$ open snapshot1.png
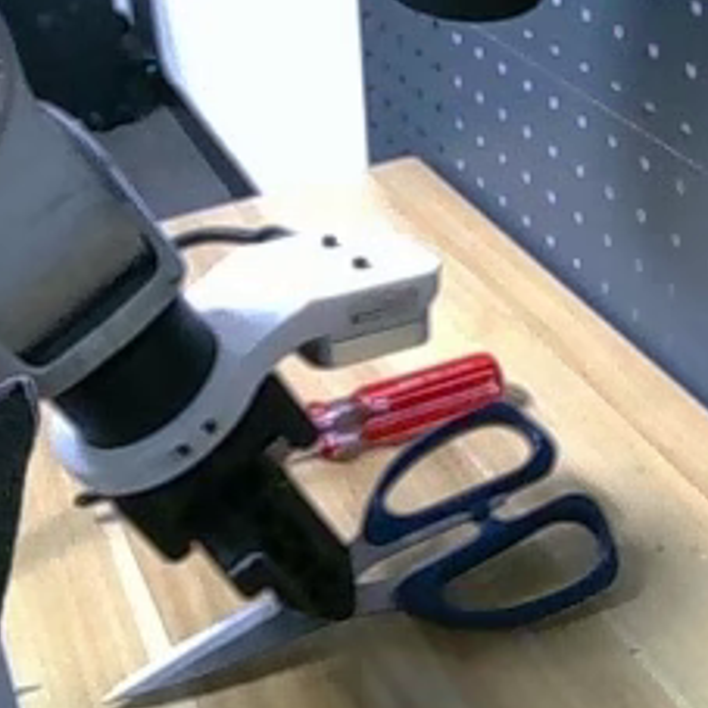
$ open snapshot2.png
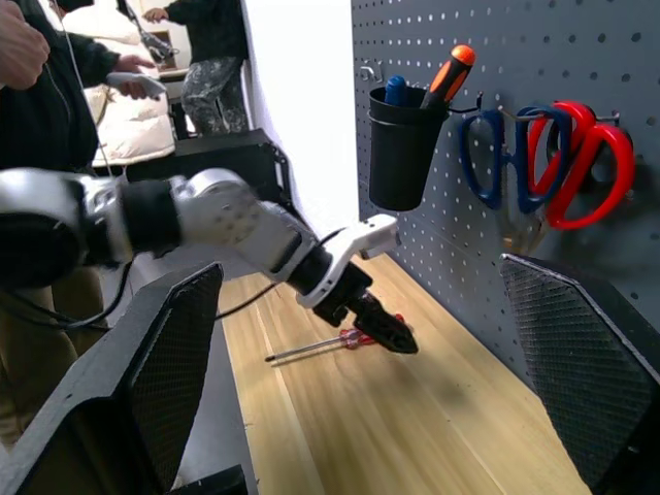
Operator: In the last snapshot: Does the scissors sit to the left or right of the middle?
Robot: right
